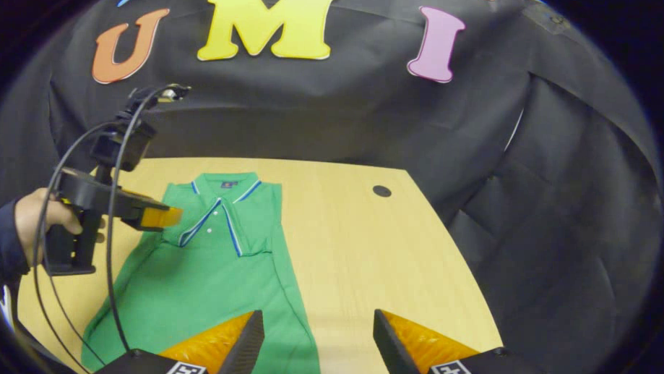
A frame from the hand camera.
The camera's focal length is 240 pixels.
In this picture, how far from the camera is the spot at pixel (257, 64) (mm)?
514
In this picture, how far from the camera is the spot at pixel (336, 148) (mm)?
715
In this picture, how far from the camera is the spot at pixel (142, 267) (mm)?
284
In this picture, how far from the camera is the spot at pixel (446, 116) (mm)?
669
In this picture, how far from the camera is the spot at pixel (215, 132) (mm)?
611
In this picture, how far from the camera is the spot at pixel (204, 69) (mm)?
487
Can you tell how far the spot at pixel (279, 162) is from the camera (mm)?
703
